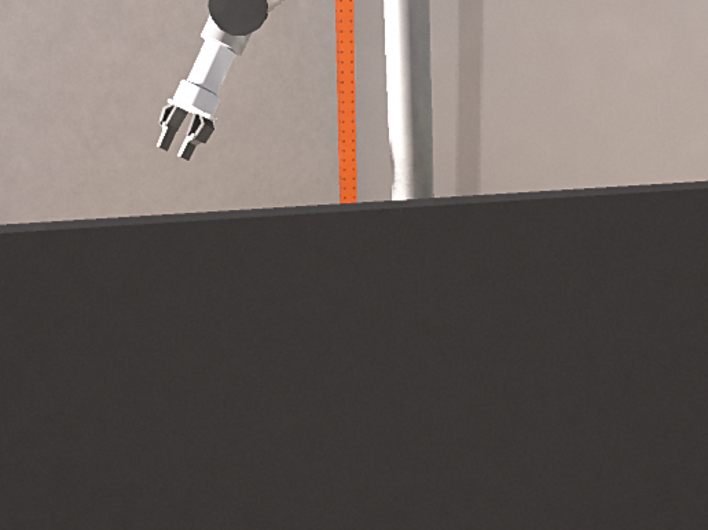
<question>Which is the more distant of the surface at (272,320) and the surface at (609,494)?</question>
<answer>The surface at (609,494)</answer>
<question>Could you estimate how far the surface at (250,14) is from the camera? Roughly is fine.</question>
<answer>Around 1412 millimetres</answer>
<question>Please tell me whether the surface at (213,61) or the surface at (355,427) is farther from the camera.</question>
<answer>The surface at (213,61)</answer>
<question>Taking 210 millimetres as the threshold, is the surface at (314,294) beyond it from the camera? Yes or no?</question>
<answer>Yes</answer>
